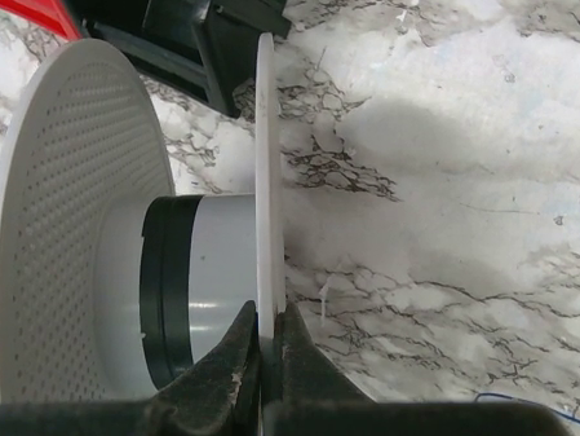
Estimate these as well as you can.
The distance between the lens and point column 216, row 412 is 7 cm.
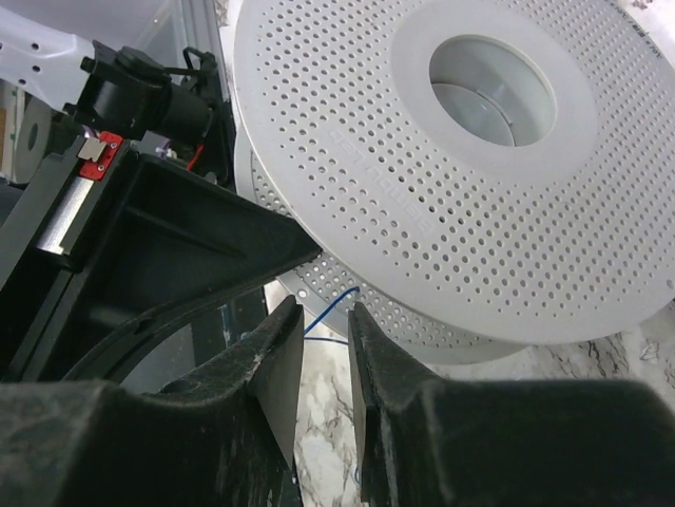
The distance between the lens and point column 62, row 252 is 13 cm.
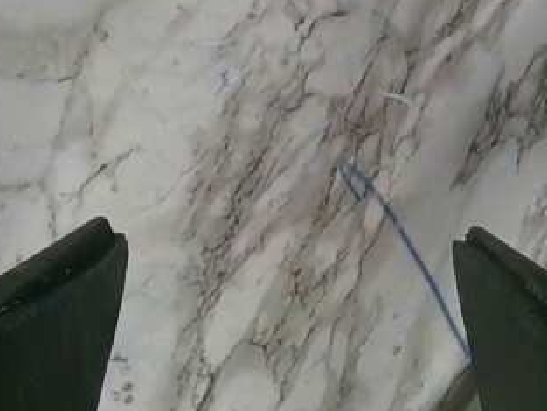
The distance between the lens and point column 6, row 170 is 25 cm.
